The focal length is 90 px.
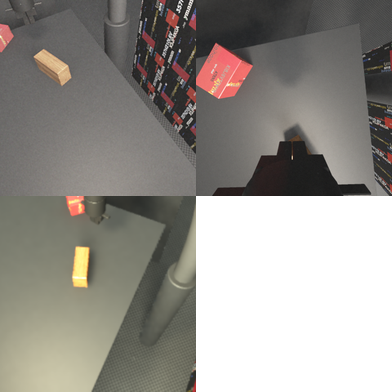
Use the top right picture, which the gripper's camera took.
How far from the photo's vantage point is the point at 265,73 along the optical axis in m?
0.199

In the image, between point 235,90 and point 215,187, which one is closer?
point 235,90

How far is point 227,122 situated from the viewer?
0.212 meters

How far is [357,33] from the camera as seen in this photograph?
0.191m

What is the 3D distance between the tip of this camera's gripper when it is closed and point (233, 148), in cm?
19.2

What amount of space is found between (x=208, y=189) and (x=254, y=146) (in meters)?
0.164

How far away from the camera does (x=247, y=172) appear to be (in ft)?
0.753

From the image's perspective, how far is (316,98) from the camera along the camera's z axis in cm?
20.8

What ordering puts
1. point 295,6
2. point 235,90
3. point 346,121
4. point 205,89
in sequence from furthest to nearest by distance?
point 295,6 > point 346,121 > point 235,90 > point 205,89

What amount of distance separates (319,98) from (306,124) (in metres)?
0.065

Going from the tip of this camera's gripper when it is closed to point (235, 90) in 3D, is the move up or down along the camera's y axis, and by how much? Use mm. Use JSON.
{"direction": "up", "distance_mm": 67}

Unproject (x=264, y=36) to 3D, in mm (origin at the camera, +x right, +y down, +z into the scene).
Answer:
(-191, -401, 616)

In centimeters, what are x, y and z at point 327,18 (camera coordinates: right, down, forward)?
(26.7, -64.6, 76.2)

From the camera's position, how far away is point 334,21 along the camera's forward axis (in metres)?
0.767

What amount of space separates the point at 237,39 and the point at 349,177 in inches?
32.27

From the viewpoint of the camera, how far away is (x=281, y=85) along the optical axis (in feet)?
0.665

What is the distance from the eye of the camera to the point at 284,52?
0.194 meters

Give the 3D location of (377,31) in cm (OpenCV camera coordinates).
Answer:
(69.3, -55.0, 78.3)

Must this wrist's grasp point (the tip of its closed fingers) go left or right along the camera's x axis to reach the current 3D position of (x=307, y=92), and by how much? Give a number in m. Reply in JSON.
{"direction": "right", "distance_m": 0.031}

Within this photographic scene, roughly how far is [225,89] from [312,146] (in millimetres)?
215

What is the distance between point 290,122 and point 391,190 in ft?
3.126

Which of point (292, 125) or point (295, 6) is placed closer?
point (292, 125)

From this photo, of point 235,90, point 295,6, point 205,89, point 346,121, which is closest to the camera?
point 205,89

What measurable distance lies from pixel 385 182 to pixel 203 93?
3.722ft

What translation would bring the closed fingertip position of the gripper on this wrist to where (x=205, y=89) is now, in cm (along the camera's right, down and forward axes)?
(-14.5, -6.6, 5.2)

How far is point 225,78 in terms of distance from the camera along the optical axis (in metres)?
0.155
